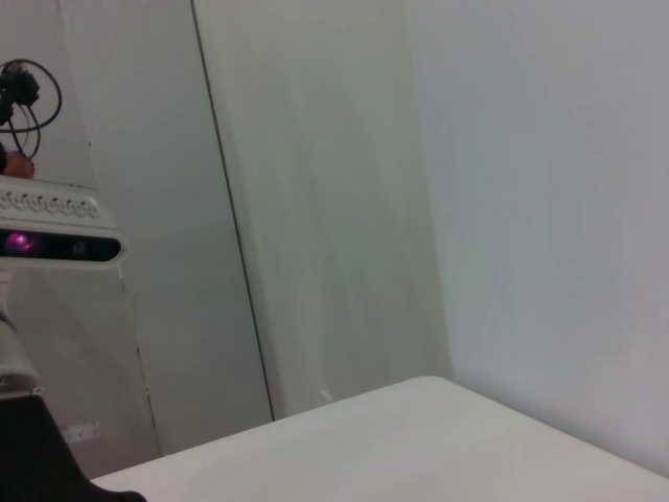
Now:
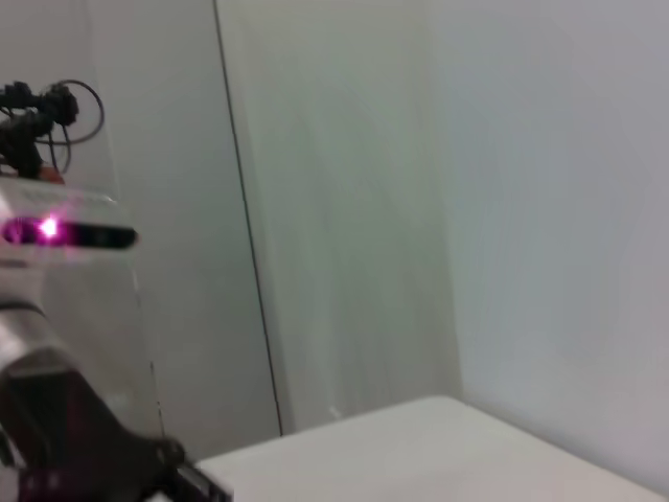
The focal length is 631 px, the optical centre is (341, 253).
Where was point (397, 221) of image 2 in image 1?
[384, 200]
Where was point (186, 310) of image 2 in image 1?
[172, 296]
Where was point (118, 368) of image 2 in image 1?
[104, 356]
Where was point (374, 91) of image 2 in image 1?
[358, 66]
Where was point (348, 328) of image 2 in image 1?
[336, 311]
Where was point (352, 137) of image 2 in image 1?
[337, 115]
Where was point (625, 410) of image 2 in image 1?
[619, 387]
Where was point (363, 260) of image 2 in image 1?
[350, 241]
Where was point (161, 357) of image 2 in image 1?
[148, 344]
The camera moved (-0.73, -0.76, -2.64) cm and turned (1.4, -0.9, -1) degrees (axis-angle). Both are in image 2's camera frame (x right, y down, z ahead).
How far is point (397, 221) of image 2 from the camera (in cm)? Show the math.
Match in image 1: (384, 200)
Lens distortion: small
Without the rotation = (384, 200) rotated by (-1.4, 0.9, 1) degrees = (395, 216)
Shift in y = 216 - 221 = -5 px, too small to triangulate
Depth: about 115.8 cm
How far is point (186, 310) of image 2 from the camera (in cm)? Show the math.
Match in image 1: (172, 296)
Lens distortion: small
Without the rotation = (172, 296) rotated by (-1.4, 0.9, 1) degrees = (181, 308)
Shift in x = 181 - 186 = -5 px, too small to triangulate
Depth: about 203.3 cm
